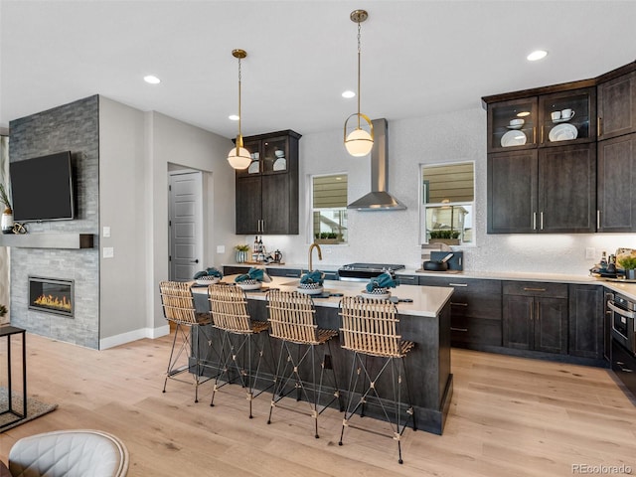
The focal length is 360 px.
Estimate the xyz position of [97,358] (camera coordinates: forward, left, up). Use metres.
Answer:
(4.07, 2.51, -1.36)

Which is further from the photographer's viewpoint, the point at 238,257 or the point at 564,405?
the point at 238,257

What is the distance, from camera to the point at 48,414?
2.77 meters

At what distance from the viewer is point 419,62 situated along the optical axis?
350 cm

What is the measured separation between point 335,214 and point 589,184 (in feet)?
11.0

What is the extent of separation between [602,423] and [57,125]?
6670 mm

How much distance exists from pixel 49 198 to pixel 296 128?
3.59 meters

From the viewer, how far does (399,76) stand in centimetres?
380

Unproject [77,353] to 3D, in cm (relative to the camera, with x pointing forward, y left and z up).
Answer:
(425, 287, -137)

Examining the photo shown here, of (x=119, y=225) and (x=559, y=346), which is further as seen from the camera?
(x=119, y=225)

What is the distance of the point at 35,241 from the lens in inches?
189

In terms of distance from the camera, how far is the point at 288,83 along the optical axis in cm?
400

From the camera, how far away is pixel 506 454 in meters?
2.26

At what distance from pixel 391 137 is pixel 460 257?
6.60 feet

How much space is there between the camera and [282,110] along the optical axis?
488cm

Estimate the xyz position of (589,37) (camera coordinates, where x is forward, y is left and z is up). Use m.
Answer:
(3.06, -2.32, 1.72)

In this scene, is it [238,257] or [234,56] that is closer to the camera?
[234,56]

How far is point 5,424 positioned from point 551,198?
553 cm

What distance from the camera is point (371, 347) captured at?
92.0 inches

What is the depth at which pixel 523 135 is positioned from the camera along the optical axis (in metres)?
4.33

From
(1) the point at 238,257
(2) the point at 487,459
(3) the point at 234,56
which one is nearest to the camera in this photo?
(2) the point at 487,459

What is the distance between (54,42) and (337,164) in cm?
374

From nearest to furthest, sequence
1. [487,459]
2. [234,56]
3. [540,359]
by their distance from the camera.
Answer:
[487,459] → [234,56] → [540,359]
